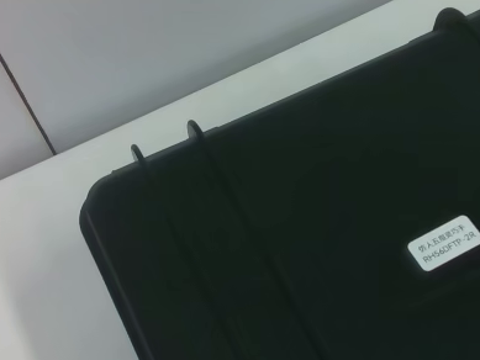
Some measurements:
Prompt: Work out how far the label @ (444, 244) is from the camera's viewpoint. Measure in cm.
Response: 32.0 cm

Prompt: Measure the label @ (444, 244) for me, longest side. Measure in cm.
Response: 3.0 cm

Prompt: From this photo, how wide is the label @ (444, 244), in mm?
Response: 15 mm

